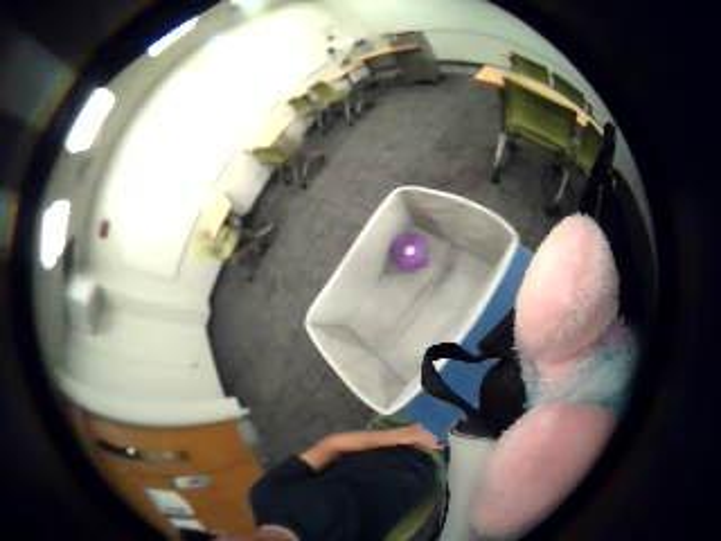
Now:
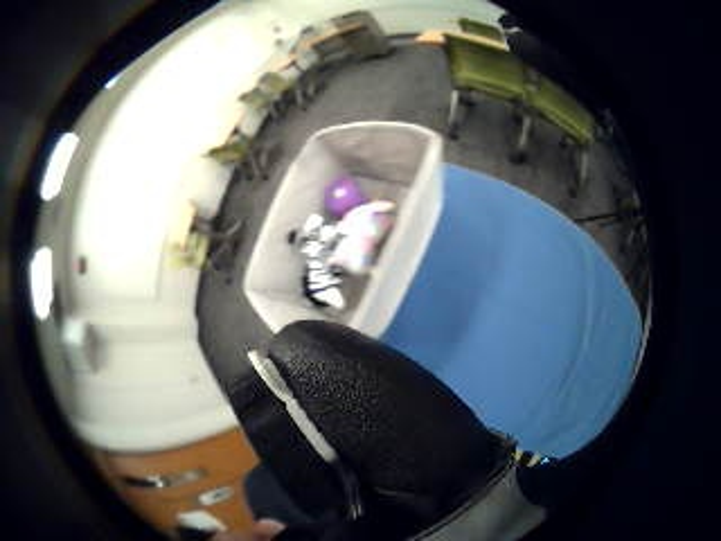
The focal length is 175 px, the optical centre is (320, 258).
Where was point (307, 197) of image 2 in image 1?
[378, 245]
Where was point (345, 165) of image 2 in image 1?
[416, 220]
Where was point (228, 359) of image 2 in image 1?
[233, 355]
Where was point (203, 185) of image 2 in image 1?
[241, 181]
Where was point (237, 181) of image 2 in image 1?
[275, 183]
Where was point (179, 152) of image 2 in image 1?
[223, 145]
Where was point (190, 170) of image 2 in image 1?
[230, 164]
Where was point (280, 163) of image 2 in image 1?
[322, 175]
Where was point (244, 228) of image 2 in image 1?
[276, 232]
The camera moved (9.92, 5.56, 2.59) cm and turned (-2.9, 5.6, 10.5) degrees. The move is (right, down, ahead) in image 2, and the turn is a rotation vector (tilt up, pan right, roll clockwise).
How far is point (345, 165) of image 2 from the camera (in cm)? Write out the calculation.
Same point in image 1: (416, 220)
Lens distortion: too large to triangulate
Estimated depth ≈ 33.0 cm
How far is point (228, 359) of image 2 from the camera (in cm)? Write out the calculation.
Same point in image 1: (233, 355)
Lens distortion: too large to triangulate
Estimated depth ≈ 179.5 cm
